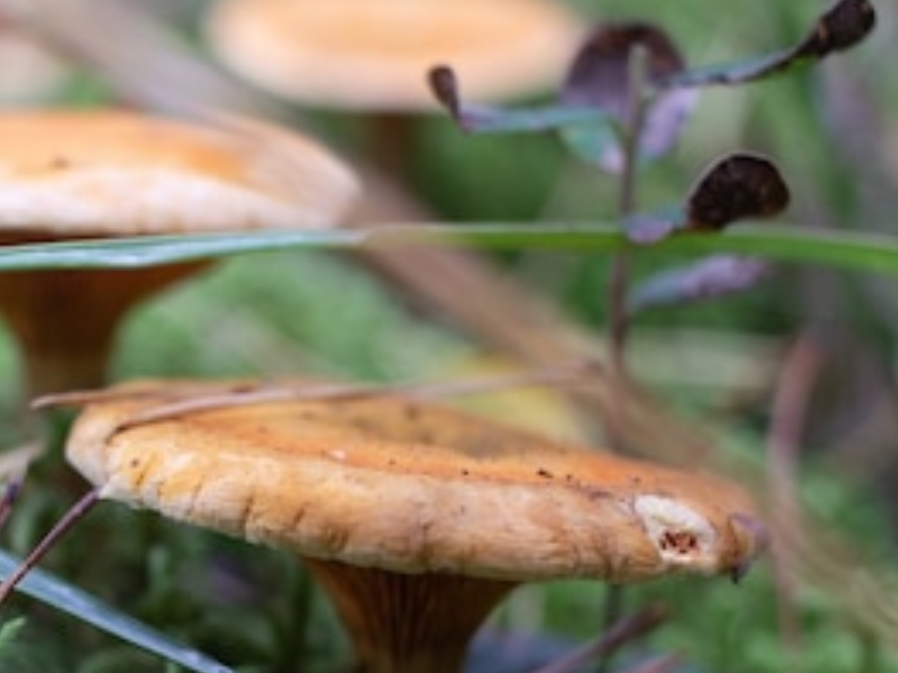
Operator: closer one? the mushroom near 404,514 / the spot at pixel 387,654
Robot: mushroom near 404,514
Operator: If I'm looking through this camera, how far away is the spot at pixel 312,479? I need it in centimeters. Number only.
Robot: 19.2
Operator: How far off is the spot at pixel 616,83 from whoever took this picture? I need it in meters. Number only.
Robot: 0.233
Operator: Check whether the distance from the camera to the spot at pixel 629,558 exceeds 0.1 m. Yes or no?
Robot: Yes
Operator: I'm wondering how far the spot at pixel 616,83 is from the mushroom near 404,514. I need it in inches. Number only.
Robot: 2.4
